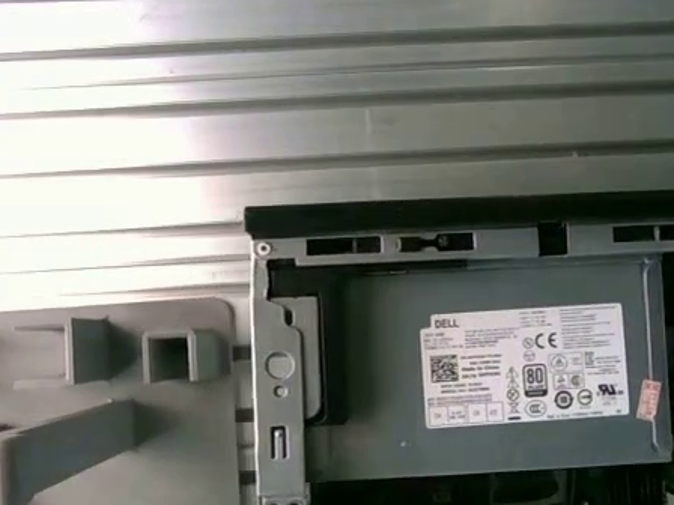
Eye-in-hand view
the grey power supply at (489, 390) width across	3 in
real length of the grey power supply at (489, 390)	5 in
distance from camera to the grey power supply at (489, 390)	9 in
